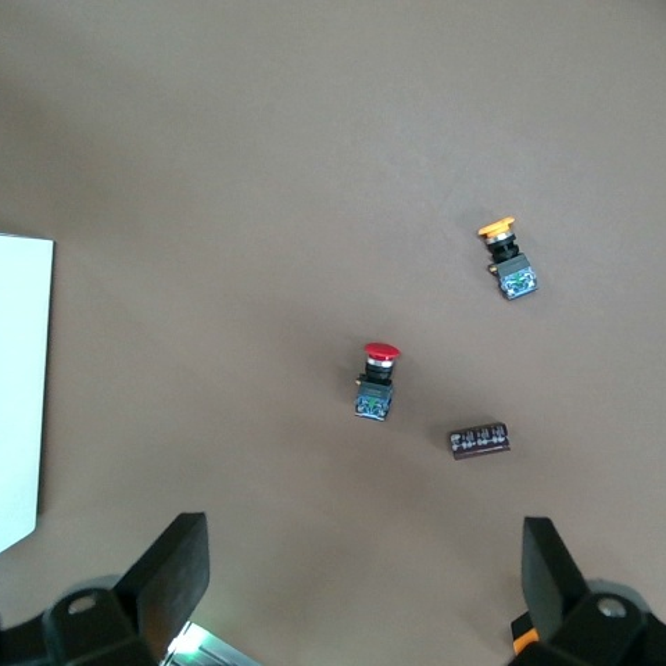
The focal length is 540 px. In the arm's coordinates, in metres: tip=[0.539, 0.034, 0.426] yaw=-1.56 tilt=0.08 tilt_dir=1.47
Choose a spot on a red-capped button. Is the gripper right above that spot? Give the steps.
Red-capped button: at (382, 353)
Going straight down, the gripper lands at: (423, 347)
Gap right in the image ≈ -0.041 m
Gap up in the image ≈ -0.002 m
Image right, in the arm's axes = (cos(yaw), sin(yaw)) = (cos(-1.56), sin(-1.56)) = (0.011, -1.000)
Image up, in the arm's axes = (-sin(yaw), cos(yaw)) = (1.000, 0.011)
Move = gap right × image right + gap up × image up = -0.041 × (0.011, -1.000) + (-0.002) × (1.000, 0.011) = (-0.002, 0.041) m
Target = tip + move = (0.539, 0.034) + (-0.002, 0.041) = (0.537, 0.075) m
Distance to move = √((-0.002)² + 0.041²) = 0.041 m
Lined up (within 0.02 m)? 0.041 ≥ 0.02, so no
